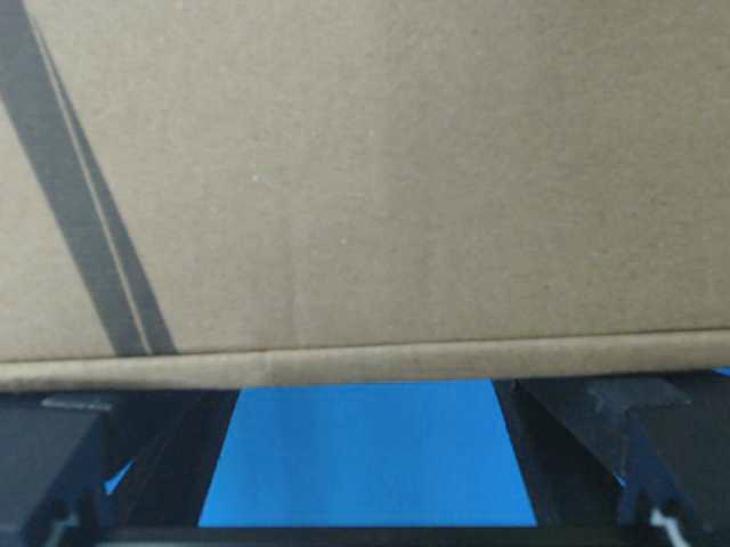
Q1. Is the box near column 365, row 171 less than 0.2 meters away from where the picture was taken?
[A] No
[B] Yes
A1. [B]

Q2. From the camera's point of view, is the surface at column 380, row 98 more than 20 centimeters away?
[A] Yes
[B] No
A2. [B]

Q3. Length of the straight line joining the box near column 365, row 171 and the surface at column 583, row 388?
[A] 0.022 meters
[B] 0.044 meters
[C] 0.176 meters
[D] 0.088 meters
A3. [B]

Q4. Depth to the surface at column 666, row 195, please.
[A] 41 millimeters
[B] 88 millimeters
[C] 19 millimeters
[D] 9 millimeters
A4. [B]

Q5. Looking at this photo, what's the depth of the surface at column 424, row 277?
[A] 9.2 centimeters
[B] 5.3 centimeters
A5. [A]

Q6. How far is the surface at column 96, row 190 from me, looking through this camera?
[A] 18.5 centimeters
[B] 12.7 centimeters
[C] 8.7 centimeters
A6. [C]

